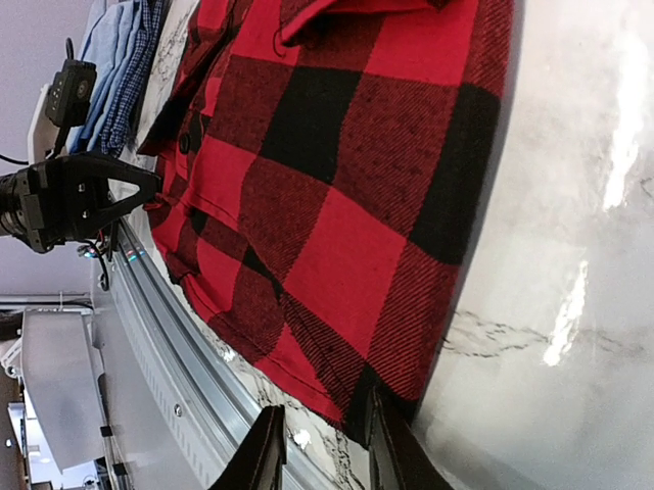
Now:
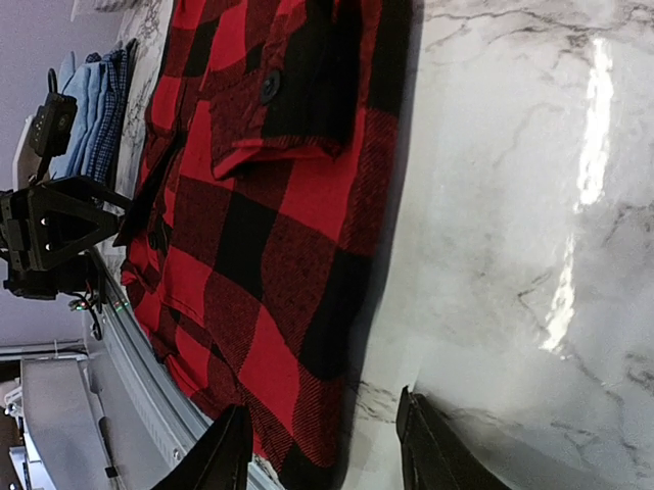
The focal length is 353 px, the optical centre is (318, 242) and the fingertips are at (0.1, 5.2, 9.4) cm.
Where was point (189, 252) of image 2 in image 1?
[229, 140]
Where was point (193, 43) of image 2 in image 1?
out of view
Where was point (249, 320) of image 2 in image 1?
[308, 210]
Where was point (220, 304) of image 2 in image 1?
[264, 194]
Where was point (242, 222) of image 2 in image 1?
[307, 95]
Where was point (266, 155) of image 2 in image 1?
[352, 5]
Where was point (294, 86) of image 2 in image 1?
out of view
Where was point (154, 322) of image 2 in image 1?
[174, 240]
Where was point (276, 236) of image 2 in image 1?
[362, 98]
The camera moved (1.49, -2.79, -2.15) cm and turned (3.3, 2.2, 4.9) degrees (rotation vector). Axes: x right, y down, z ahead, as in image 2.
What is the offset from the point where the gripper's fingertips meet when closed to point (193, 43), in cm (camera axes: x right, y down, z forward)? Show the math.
Same point in image 1: out of view, so can't triangulate
Depth by eye: about 20.0 cm
Right of the camera: about -8.4 cm
Down from the camera: about -13.3 cm
From the fingertips = (right, down, depth) - fingertips = (-8.4, -13.3, 20.0) - (0.1, 5.2, 9.4) = (-8.5, -18.5, 10.6) cm
Is that point where the fingertips would close? no
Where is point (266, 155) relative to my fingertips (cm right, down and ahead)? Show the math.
Same point in image 1: (352, 5)
Lens distortion: too large to triangulate
Depth by eye: about 11.7 cm
Right of the camera = (x - centre x) * depth / focal length = (266 - 318) * 11.7 / 353 = -1.7 cm
Down from the camera = (y - centre y) * depth / focal length = (155 - 242) * 11.7 / 353 = -2.9 cm
From the fingertips = (right, down, depth) - fingertips = (-1.7, -2.9, 11.7) - (0.1, 5.2, 9.4) = (-1.8, -8.1, 2.3) cm
Is that point where the fingertips would close? no
